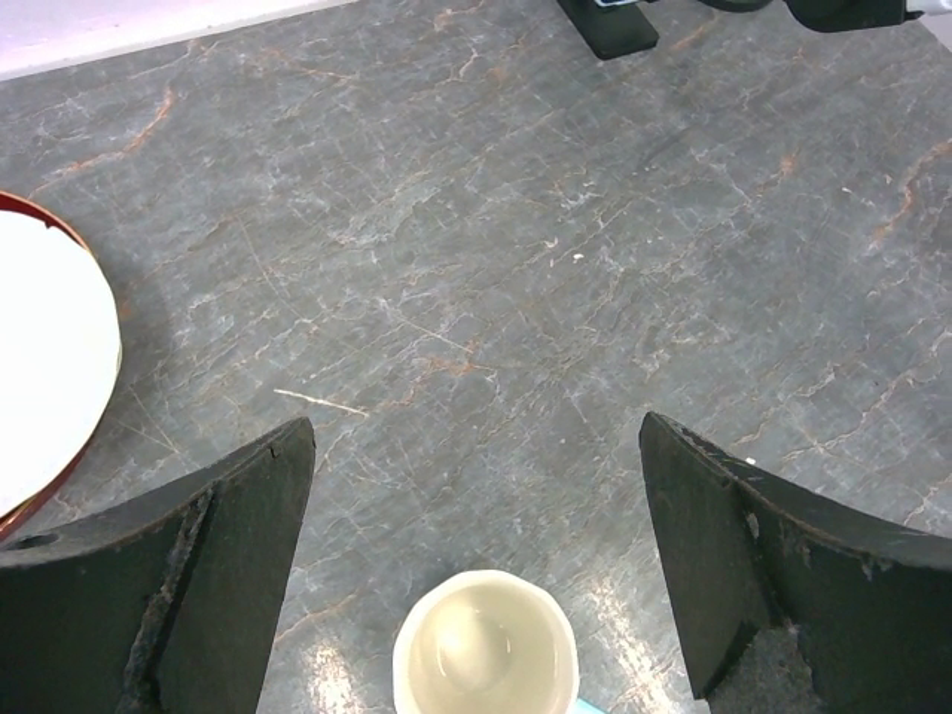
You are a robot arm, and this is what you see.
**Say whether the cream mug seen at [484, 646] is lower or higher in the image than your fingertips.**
lower

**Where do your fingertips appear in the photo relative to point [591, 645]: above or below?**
above

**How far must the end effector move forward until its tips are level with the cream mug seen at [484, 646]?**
0.8 cm

